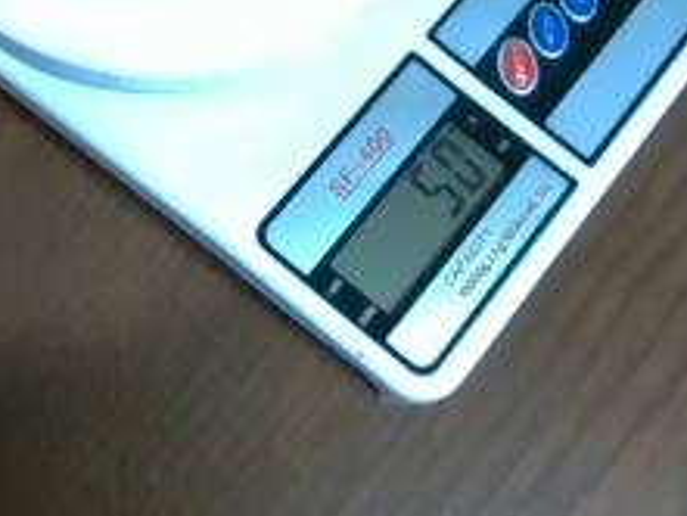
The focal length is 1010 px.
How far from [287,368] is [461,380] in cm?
4.4

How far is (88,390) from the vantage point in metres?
0.249

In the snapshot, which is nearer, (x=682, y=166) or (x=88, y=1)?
(x=88, y=1)

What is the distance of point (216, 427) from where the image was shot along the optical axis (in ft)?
0.819

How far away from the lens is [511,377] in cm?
26.2

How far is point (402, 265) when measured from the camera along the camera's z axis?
0.251 metres

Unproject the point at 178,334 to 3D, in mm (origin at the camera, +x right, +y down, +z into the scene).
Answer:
(-43, 20, 257)

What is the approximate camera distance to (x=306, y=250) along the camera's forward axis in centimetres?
24.8

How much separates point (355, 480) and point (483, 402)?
38 millimetres

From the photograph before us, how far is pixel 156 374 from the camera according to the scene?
253mm

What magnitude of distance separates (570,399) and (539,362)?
12 mm

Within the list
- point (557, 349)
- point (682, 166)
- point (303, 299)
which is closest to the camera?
point (303, 299)

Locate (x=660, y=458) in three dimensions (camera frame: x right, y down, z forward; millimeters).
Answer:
(78, 50, 259)

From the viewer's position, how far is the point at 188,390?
0.252 m

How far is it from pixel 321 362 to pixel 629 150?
0.098 metres

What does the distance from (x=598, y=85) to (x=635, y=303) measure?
0.192ft

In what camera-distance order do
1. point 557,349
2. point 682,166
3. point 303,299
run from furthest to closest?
point 682,166 > point 557,349 > point 303,299

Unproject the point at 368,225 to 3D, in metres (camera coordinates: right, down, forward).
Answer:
(0.006, -0.008, 0.253)

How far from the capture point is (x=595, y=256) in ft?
0.906

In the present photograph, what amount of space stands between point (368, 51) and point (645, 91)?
0.247 ft

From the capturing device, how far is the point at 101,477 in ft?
0.796

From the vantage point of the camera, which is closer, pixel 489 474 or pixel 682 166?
pixel 489 474
